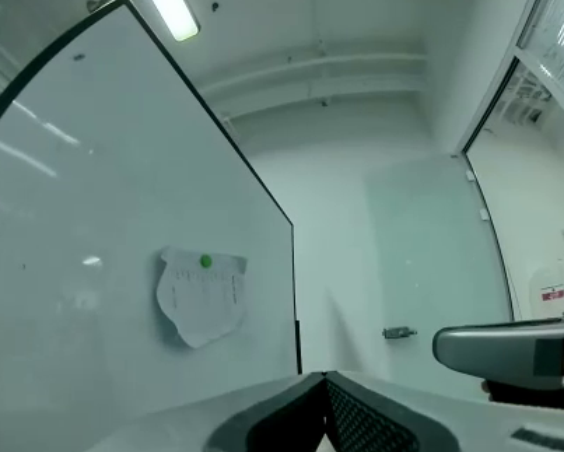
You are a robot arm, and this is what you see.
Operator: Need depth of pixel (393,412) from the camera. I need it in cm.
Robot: roughly 4.6 cm
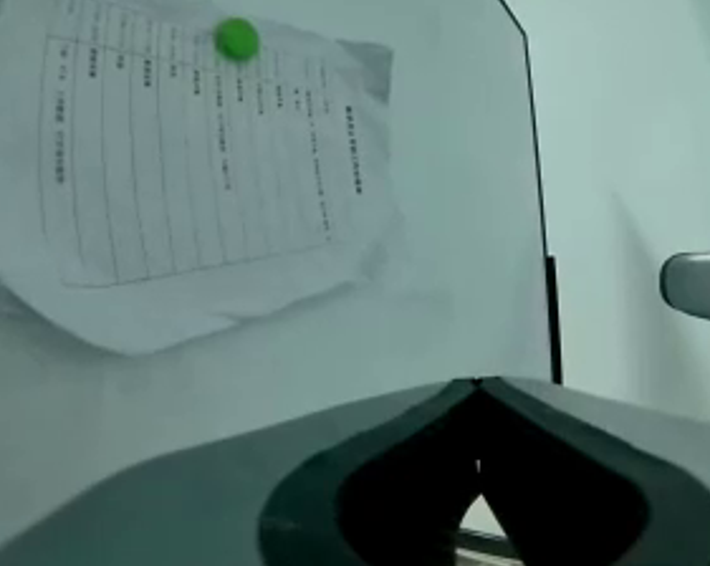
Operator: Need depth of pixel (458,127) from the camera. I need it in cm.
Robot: roughly 47.6 cm
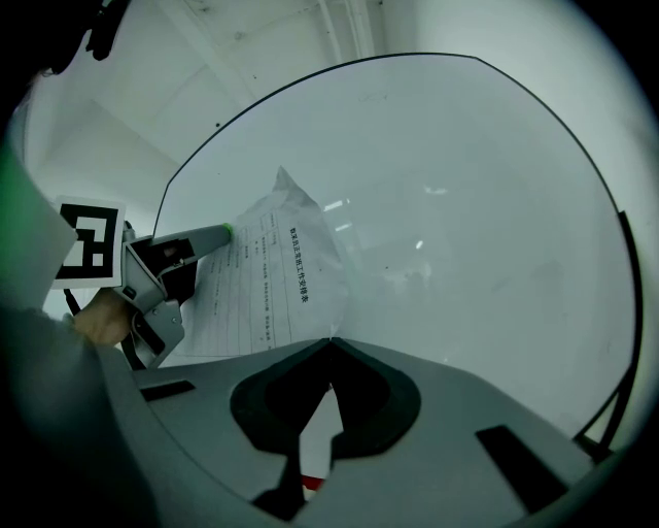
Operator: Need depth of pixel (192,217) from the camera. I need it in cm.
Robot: roughly 25.9 cm
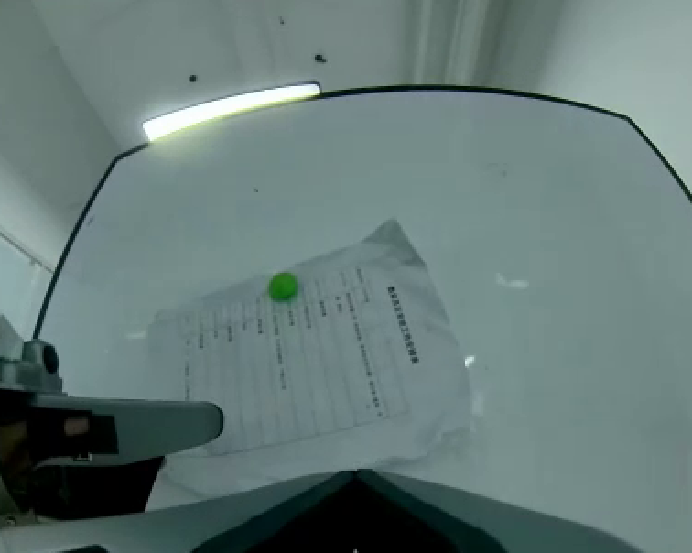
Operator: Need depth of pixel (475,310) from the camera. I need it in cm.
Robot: roughly 24.5 cm
